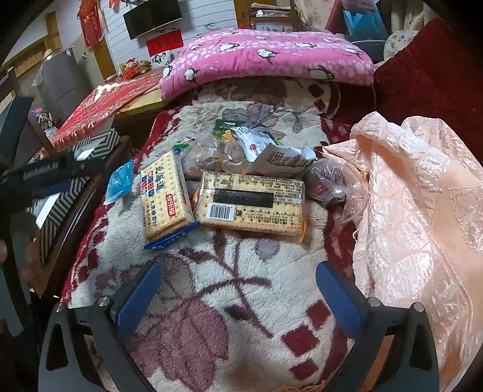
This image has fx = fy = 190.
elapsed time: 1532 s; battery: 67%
need distance the barcoded cracker pack at (252,203) to the blue-edged cracker pack at (164,196)
(Unit: centimetres) Round it. Leave out the unit.
9
For my lab report, what is the width of the barcoded cracker pack at (252,203) in centimetres? Round it. Leave out the unit.
6
Actual length of the barcoded cracker pack at (252,203), please. (Unit: centimetres) Round it. Leave out the unit.
11
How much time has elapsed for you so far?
1532 s
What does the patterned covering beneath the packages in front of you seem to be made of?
It seems to be made of soft, plush fabric.
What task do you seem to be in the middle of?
I seem to be picking up or sorting packaged items lying on a patterned blanket.
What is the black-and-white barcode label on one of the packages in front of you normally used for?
It is normally scanned to identify the product, such as at a checkout.
